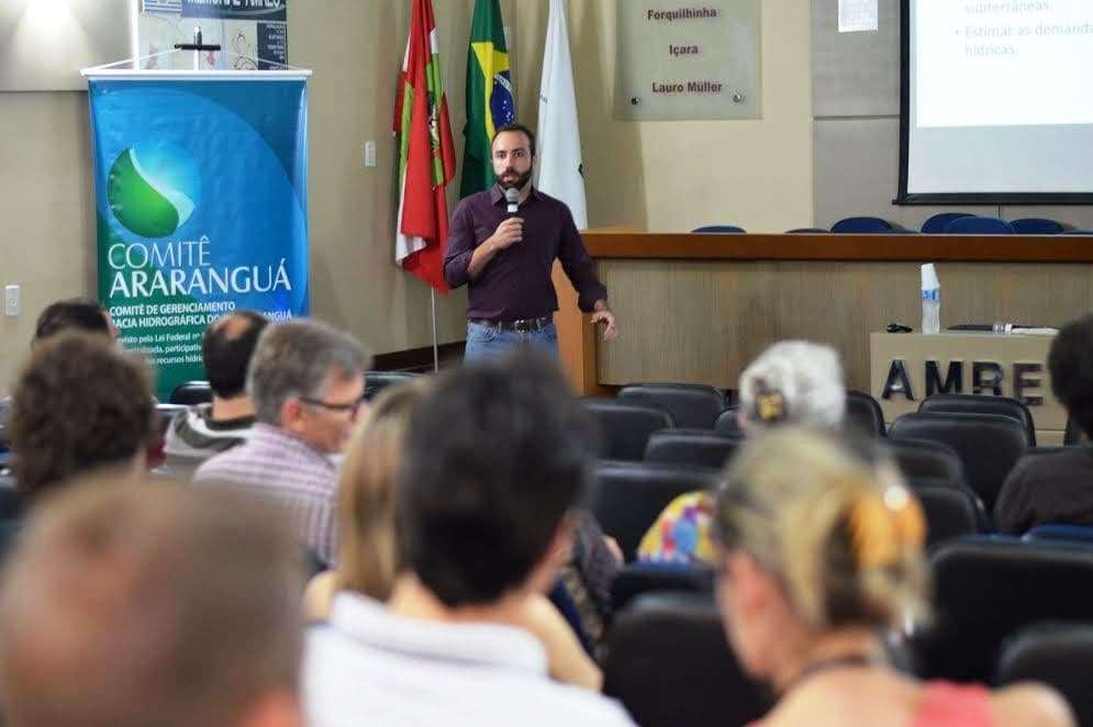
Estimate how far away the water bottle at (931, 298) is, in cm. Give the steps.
Edges: (929, 262), (931, 334)
Real size ≈ 30.6 cm
Apparent size = √((931 - 929)² + (334 - 262)²) = 72 px
Focal length ≈ 2660 px
Distance = focal length · real size / apparent size = 2660 · 30.6 / 72 = 1130.5 cm
